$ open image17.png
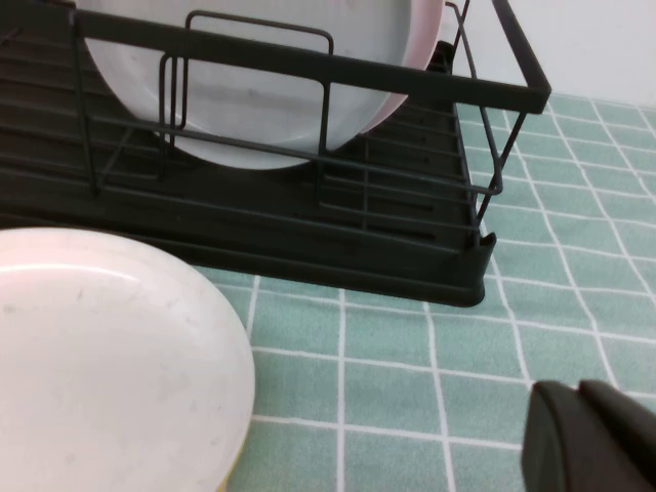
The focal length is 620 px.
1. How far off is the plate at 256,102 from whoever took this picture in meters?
Roughly 0.385 m from the viewpoint.
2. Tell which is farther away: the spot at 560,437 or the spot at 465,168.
The spot at 465,168 sits farther back.
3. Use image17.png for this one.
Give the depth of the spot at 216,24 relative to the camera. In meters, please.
Close to 0.368 m.
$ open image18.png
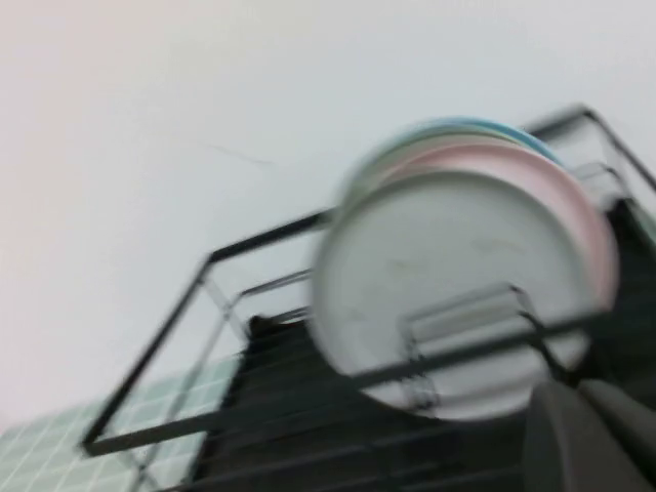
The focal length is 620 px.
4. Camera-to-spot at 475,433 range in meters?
The spot at 475,433 sits about 0.407 m away.
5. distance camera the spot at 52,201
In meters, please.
It's roughly 0.627 m from the lens.
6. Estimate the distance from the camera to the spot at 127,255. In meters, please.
0.640 m or so.
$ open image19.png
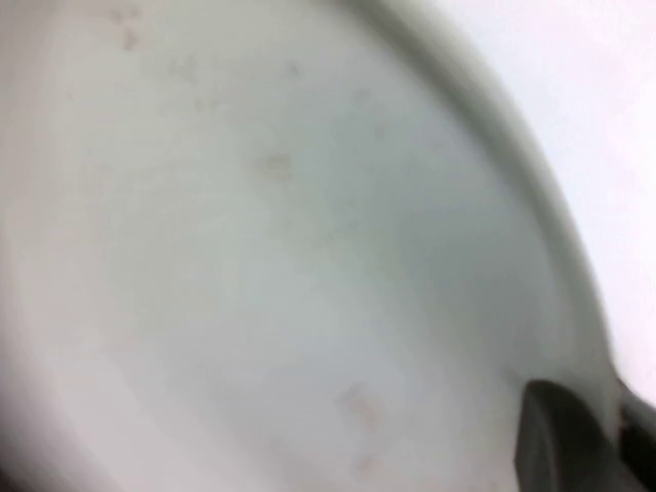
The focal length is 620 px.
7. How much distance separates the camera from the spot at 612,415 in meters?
Close to 0.100 m.
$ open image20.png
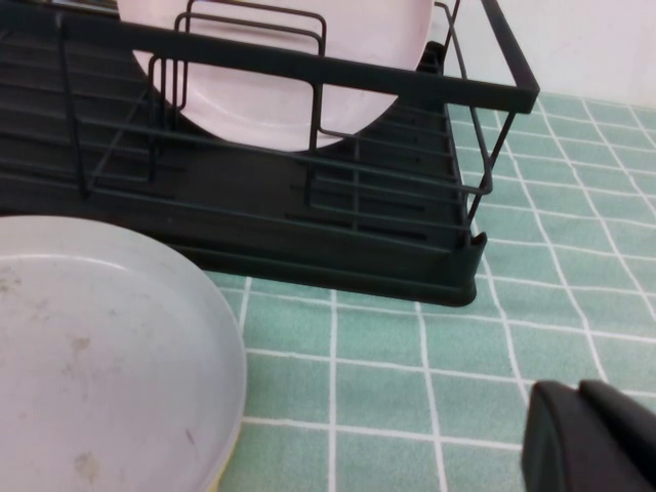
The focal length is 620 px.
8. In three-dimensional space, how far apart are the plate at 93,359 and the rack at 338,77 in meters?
I'd say 0.168 m.
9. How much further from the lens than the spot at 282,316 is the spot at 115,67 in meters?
by 0.128 m
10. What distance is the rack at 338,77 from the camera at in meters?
The camera is 0.285 m from the rack at 338,77.
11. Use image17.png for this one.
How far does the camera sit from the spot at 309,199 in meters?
It's roughly 0.375 m from the lens.
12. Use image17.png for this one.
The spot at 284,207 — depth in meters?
The spot at 284,207 sits about 0.366 m away.
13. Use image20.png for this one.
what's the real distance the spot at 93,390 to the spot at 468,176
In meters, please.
Approximately 0.293 m.
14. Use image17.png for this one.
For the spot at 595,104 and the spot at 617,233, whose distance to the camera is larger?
The spot at 595,104 is the farther one.
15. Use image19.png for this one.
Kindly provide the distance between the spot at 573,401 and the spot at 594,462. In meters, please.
roughly 0.018 m
